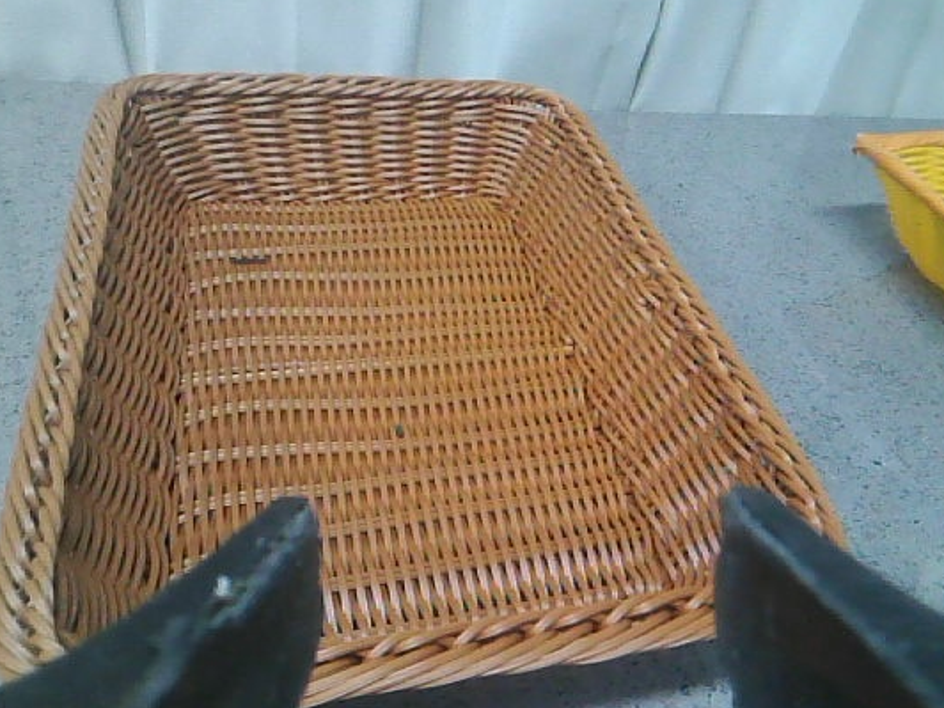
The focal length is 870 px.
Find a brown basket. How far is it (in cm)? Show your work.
Pixel: (110, 437)
Opposite edges: (33, 381), (773, 408)
Span in pixels = sqrt((773 - 33)^2 + (408 - 381)^2) = 740 px
Physical span ≈ 24.3 cm
Depth = focal length * physical span / span in pixels = 870 * 24.3 / 740 = 28.6 cm
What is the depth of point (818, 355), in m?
0.461
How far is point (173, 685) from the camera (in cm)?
6.6
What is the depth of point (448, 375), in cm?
38.1
